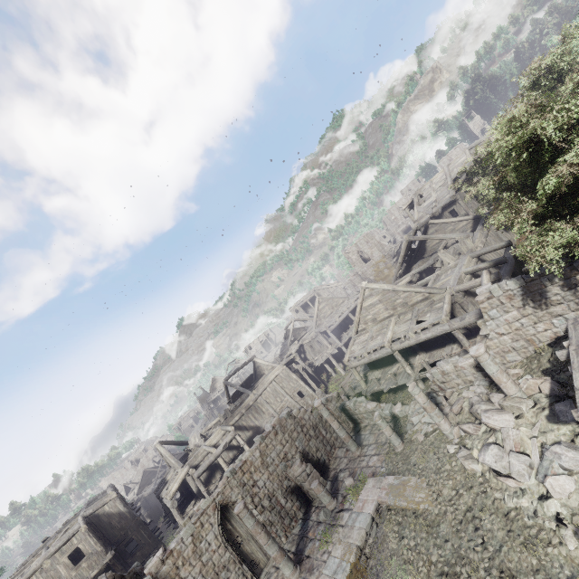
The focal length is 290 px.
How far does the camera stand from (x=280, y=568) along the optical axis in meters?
13.1

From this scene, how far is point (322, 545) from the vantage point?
13.6 metres

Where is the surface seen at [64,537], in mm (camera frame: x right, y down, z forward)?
(-15228, 16821, 19609)

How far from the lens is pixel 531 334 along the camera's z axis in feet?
38.4

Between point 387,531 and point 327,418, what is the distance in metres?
6.58

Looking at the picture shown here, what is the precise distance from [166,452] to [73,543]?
8.87 m

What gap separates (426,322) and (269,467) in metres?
12.7

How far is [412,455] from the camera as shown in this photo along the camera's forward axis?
14.1 meters

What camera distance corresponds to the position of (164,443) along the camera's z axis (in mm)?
30000

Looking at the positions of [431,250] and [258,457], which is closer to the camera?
[258,457]

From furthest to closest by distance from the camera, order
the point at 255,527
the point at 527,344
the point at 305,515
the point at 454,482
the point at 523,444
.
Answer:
the point at 305,515 → the point at 255,527 → the point at 527,344 → the point at 454,482 → the point at 523,444

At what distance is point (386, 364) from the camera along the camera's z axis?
22.5 metres

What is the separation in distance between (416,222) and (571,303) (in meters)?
24.7

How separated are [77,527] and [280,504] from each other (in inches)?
600

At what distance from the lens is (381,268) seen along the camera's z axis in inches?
2024

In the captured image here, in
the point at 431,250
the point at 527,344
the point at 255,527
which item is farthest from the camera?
the point at 431,250

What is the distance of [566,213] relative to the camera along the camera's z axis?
9.87 m

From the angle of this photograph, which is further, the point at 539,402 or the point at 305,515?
the point at 305,515

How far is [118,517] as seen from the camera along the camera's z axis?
2292 cm

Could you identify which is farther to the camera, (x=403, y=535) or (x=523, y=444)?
(x=403, y=535)

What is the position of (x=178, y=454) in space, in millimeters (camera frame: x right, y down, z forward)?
(-23387, 34843, 61094)

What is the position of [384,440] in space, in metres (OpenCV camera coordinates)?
(5.66, 9.02, 17.34)

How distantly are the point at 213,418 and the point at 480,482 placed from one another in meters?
79.2
